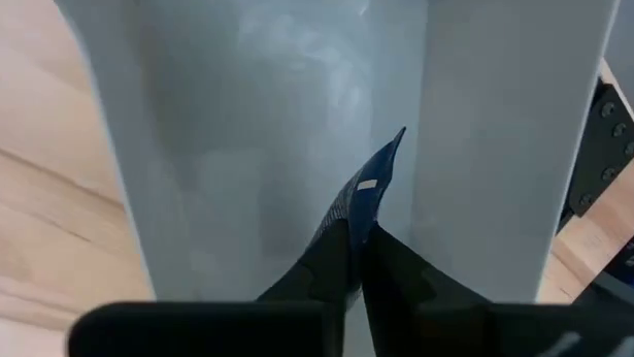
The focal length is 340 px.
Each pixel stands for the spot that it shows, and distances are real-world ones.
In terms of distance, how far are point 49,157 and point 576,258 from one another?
1.167 feet

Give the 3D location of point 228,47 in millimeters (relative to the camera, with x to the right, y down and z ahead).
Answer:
(-37, -54, 139)

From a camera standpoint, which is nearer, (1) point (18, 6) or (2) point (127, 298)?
(1) point (18, 6)

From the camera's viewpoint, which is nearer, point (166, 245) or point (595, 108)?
point (166, 245)

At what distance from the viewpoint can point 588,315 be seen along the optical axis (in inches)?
1.37

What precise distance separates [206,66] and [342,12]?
0.208 ft

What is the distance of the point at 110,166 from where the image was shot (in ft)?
0.468

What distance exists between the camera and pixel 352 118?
16.7 cm

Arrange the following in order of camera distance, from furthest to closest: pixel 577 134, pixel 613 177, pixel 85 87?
pixel 613 177 → pixel 85 87 → pixel 577 134

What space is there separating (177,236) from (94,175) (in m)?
0.044

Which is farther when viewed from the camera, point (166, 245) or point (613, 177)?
point (613, 177)

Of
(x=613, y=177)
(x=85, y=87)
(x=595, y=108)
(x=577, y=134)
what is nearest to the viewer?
(x=577, y=134)

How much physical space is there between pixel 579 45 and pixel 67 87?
6.97 inches

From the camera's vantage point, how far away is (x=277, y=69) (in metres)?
0.148

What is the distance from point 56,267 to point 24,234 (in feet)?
0.064

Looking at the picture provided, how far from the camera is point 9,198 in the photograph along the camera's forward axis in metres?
0.136

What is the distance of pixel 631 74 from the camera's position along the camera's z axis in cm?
21.8

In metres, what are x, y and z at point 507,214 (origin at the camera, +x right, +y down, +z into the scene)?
(0.076, 0.014, 0.132)

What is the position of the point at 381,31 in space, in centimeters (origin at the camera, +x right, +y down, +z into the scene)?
(3.0, -6.8, 15.5)

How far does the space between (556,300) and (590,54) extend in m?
0.263

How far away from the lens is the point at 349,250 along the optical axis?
0.291 ft

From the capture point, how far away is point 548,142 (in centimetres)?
11.2

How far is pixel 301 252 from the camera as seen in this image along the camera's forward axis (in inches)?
7.28
